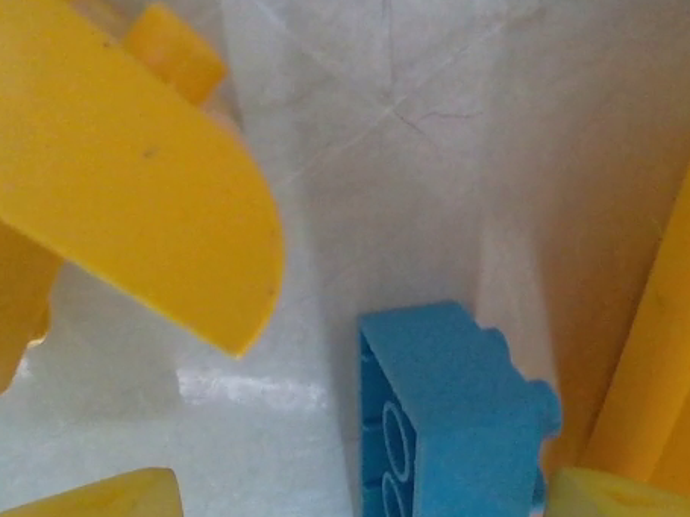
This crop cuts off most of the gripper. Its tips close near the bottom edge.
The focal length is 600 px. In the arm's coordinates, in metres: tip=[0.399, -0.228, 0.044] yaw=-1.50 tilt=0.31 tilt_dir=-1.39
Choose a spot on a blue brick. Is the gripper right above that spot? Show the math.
Blue brick: at (451, 470)
Where the gripper would land: (326, 414)
Gap right in the picture ≈ 0.009 m
Gap up in the picture ≈ 0.011 m (as if seen from straight overhead; perspective puts the point's pixel below the landing spot)
Picture right, in the arm's axes = (cos(yaw), sin(yaw)) = (cos(-1.50), sin(-1.50)) = (0.071, -0.997)
Picture up, in the arm's axes = (-sin(yaw), cos(yaw)) = (0.997, 0.071)
Move = gap right · picture right + gap up · picture up = 0.009 · (0.071, -0.997) + 0.011 · (0.997, 0.071) = (0.012, -0.008) m
Goal = tip + move = (0.399, -0.228) + (0.012, -0.008) = (0.411, -0.236) m
Distance to move = √(0.012² + (-0.008)²) = 0.014 m
Lined up (within 0.02 m)? 0.014 < 0.02, so yes
